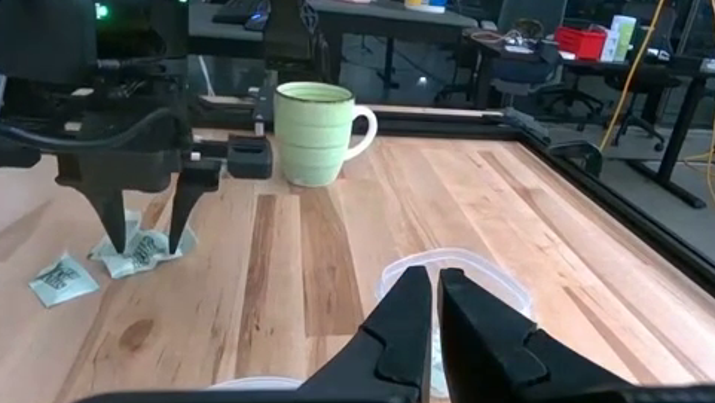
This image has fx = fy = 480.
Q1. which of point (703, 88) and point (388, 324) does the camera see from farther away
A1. point (703, 88)

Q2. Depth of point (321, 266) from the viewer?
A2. 0.41 m

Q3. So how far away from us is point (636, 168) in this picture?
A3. 3.35 m

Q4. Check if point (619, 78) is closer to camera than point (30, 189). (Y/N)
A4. N

